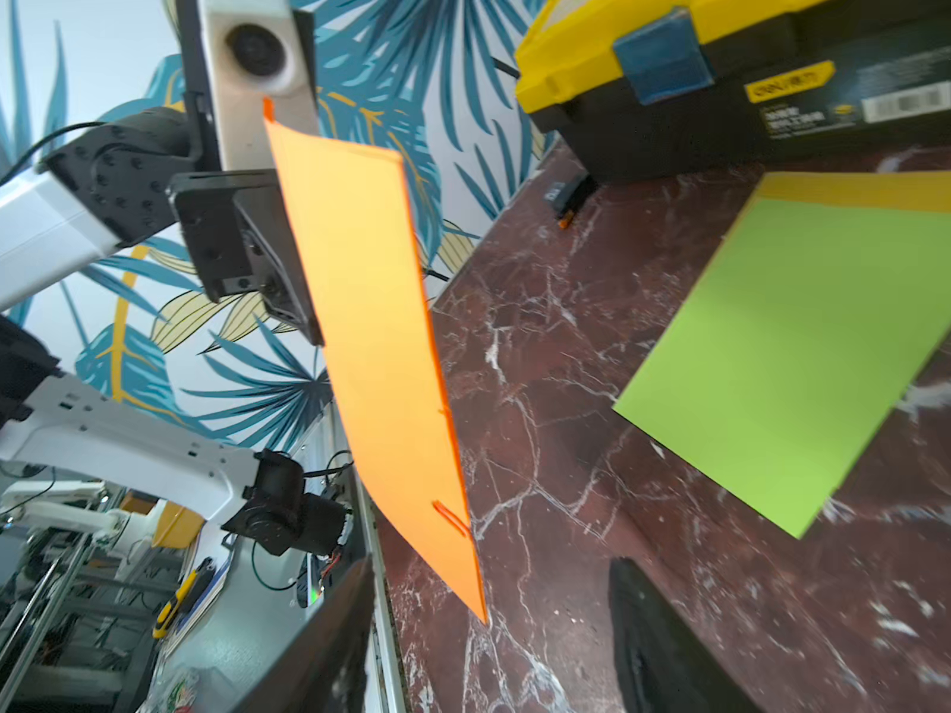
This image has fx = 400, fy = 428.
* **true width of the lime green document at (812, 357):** 158 millimetres.
